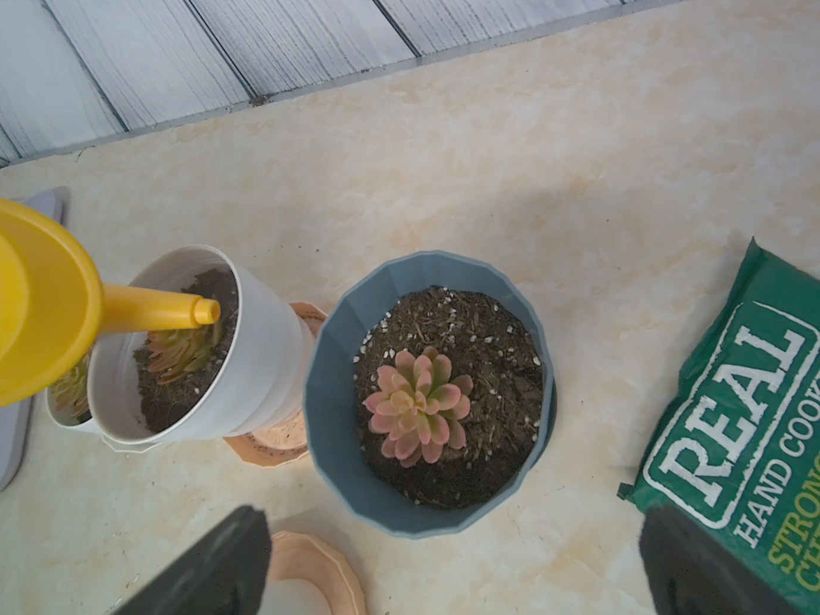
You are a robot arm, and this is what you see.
> From the tips of the fingers, how far forward along the approach axis is the white pot at <262, 360>?
A) 3 inches
B) 12 inches
C) 6 inches
C
> Sideways distance, fingertips to the yellow watering can at <16, 300>?
A) left by 7 inches
B) right by 7 inches
A
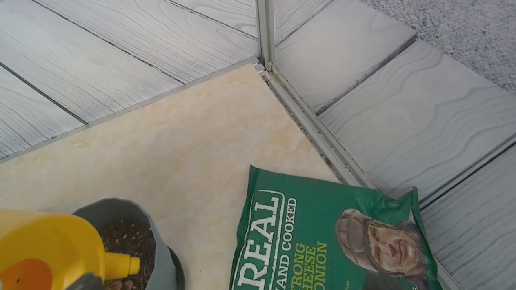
> From the tips of the fingers, how far forward along the approach axis is the crisp bag at <312, 240>?
A) 7 inches
B) 4 inches
A
> Sideways distance, fingertips to the crisp bag at <312, 240>?
A) right by 4 inches
B) left by 4 inches
A
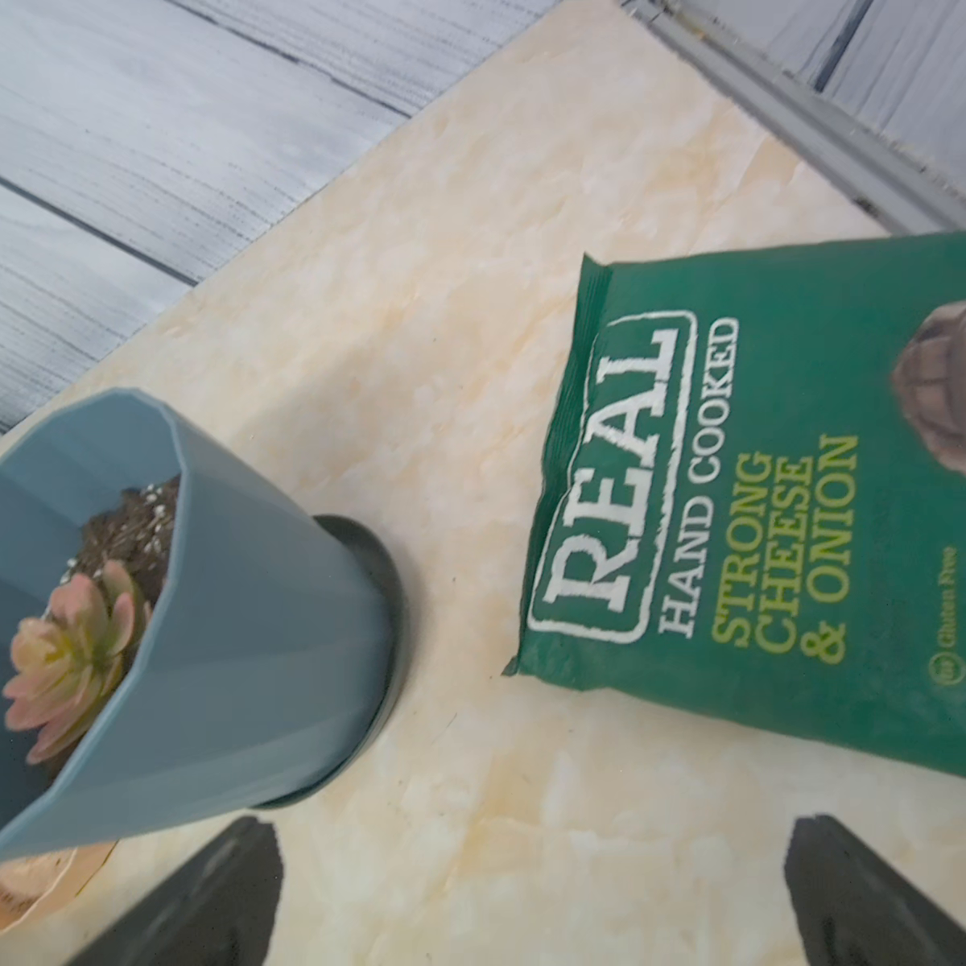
> From the tips of the fingers, how far forward along the approach axis is the green crisp bag at <855, 542>?
A) 2 inches
B) 3 inches
B
> Sideways distance, fingertips to the green crisp bag at <855, 542>?
A) left by 4 inches
B) right by 4 inches
B
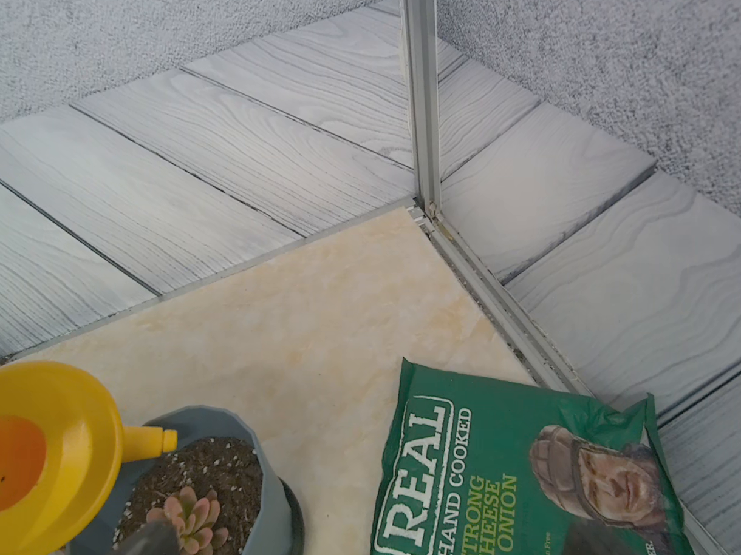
> From the tips of the fingers, how far forward along the approach axis is the grey pot at <268, 512>?
A) 5 inches
B) 10 inches
A
> Sideways distance, fingertips to the grey pot at <268, 512>?
A) right by 3 inches
B) left by 3 inches
B
